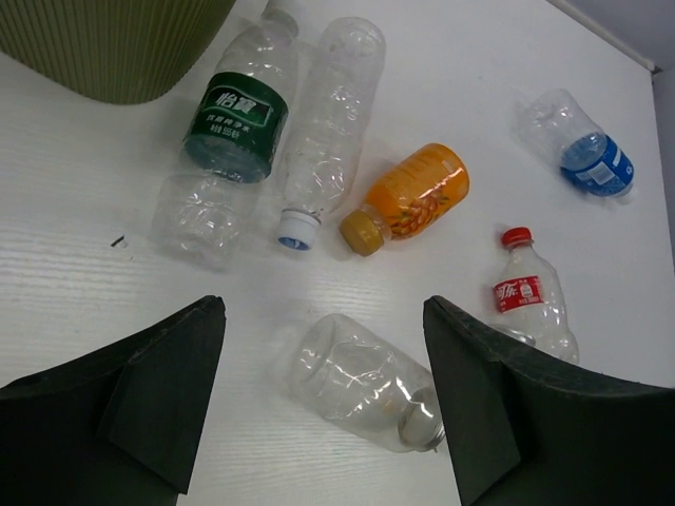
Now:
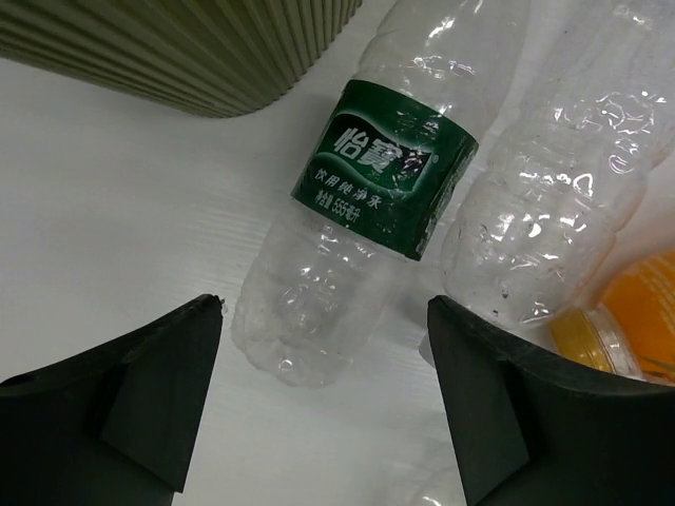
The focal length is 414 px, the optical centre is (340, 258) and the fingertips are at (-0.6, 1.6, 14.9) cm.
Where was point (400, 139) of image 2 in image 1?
[253, 98]
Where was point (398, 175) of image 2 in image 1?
[256, 115]
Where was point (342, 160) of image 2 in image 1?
[223, 108]
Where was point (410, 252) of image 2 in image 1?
[267, 160]
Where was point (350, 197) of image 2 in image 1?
[232, 126]
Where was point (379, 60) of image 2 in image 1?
[231, 62]
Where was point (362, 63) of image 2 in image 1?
[220, 66]
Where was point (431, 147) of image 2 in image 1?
[269, 103]
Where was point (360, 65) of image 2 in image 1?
[218, 68]
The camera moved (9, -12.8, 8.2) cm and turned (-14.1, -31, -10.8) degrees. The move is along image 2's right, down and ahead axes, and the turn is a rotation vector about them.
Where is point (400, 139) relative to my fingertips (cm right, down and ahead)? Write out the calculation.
Match in image 1: (253, 98)
Lens distortion: small
Without the rotation = (253, 98) rotated by (14.1, 31, 10.8) degrees = (539, -44)
Shift in y = -44 - 139 = -183 px
Pixels from centre = -44 - 258 = -302 px
Depth = (focal length · move down - pixels from centre · move ahead) / shift = (414 · (-12.8) - (-302) · 8.2) / (-183) = (-5299.2 - (-2476.4)) / (-183) = -2822.8 / (-183) = 15.4 cm
Right of the camera = (x - centre x) · depth / focal length = (400 - 340) · 15.4 / 414 = 2.2 cm
Down from the camera = (y - centre y) · depth / focal length = (139 - 258) · 15.4 / 414 = -4.4 cm
Offset = (right, down, depth) - fingertips = (2.2, -4.4, 15.4) - (-0.6, 1.6, 14.9) = (2.8, -6.0, 0.5) cm
Would the fingertips close on that exact spot? no
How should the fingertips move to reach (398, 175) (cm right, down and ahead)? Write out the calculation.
Match in image 1: (256, 115)
Lens distortion: small
Without the rotation = (256, 115) rotated by (14.1, 31, 10.8) degrees = (538, -21)
Shift in y = -21 - 175 = -196 px
Pixels from centre = -21 - 258 = -279 px
Depth = (focal length · move down - pixels from centre · move ahead) / shift = (414 · (-12.8) - (-279) · 8.2) / (-196) = (-5299.2 - (-2287.8)) / (-196) = -3011.4 / (-196) = 15.4 cm
Right of the camera = (x - centre x) · depth / focal length = (398 - 340) · 15.4 / 414 = 2.2 cm
Down from the camera = (y - centre y) · depth / focal length = (175 - 258) · 15.4 / 414 = -3.1 cm
Offset = (right, down, depth) - fingertips = (2.2, -3.1, 15.4) - (-0.6, 1.6, 14.9) = (2.8, -4.7, 0.5) cm
Would the fingertips close on that exact spot? no
